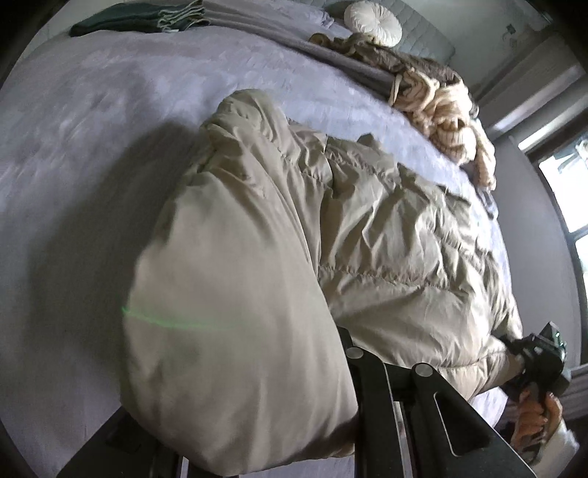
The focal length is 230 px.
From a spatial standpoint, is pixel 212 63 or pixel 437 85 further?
pixel 437 85

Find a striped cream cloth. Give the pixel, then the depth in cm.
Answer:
[444,120], 52.6 cm

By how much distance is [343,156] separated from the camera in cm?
20.1

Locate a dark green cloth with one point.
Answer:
(124, 18)

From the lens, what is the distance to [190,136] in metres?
0.206

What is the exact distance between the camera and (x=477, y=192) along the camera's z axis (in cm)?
61.2

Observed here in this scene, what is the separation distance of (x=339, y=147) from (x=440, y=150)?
624 mm

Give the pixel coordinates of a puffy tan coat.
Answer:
(386,239)

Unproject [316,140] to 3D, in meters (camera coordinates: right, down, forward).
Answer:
(0.021, -0.106, 0.198)

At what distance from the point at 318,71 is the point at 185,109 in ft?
1.219

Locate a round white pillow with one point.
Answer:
(372, 18)

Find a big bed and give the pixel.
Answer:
(92, 120)

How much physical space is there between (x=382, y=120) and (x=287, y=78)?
253 mm

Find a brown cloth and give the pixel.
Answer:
[416,66]

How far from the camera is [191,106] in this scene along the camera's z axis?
0.718 ft

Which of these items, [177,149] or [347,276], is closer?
[347,276]

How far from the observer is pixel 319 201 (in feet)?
0.537

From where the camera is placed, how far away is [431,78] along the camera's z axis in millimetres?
442

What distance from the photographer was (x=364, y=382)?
6.0 cm

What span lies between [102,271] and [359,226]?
20.2cm

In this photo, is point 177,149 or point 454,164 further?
point 454,164

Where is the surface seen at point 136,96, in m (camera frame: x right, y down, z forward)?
(-0.204, -0.198, 0.186)

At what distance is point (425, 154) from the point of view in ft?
1.624
